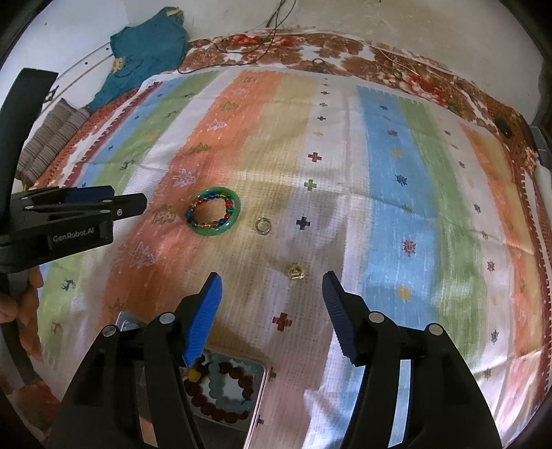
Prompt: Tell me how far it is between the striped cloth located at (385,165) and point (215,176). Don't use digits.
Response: ten inches

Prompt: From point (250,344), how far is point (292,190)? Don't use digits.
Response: eight inches

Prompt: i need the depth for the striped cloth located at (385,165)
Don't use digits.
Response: twelve inches

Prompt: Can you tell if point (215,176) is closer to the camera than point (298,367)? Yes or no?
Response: no

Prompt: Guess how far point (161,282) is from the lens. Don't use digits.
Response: nine inches

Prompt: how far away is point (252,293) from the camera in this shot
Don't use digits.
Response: nine inches

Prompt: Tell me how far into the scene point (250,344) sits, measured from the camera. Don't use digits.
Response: eight inches

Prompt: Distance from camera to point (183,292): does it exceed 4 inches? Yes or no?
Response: yes

